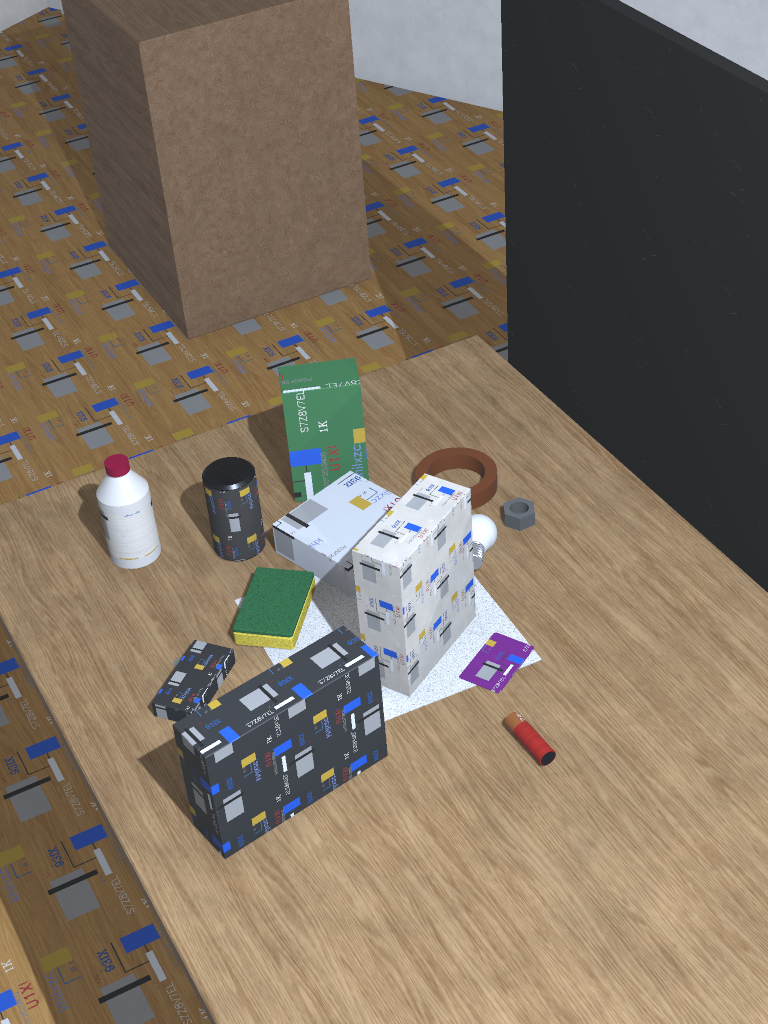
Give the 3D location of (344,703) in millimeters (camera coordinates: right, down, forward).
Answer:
(-41, 199, 1672)

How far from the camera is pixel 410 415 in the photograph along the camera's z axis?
2259mm

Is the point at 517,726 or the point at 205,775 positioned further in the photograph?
the point at 517,726

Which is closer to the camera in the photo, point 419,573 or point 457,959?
point 457,959

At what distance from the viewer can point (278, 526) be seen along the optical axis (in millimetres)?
2011

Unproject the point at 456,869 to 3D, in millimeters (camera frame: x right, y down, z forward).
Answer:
(74, 364, 1642)

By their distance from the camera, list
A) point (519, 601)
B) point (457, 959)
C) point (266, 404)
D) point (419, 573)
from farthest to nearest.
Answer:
point (266, 404) > point (519, 601) > point (419, 573) > point (457, 959)

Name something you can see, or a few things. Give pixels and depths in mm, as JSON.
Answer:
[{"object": "box", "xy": [193, 680], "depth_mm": 1846}, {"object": "can", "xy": [234, 508], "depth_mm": 1981}]

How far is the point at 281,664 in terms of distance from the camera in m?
1.666

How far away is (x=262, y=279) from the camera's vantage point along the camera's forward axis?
3739 millimetres

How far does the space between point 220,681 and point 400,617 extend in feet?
0.810

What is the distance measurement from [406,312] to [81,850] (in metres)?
1.643

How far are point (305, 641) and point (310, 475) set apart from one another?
10.69 inches

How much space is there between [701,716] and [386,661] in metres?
0.355

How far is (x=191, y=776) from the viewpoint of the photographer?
1.636 metres

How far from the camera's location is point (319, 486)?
6.928 ft

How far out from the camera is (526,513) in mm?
2044

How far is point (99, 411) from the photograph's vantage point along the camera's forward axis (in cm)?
353.3
